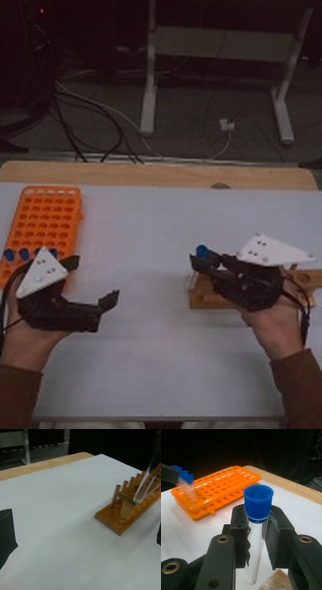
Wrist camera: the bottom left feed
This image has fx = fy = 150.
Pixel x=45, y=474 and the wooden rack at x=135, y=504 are 0.30m apart.
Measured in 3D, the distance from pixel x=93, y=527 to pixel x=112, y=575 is 0.10m.
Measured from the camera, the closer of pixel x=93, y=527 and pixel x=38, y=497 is pixel x=93, y=527.
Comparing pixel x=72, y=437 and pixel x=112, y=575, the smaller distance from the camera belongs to pixel x=112, y=575.
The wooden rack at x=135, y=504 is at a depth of 0.25m.
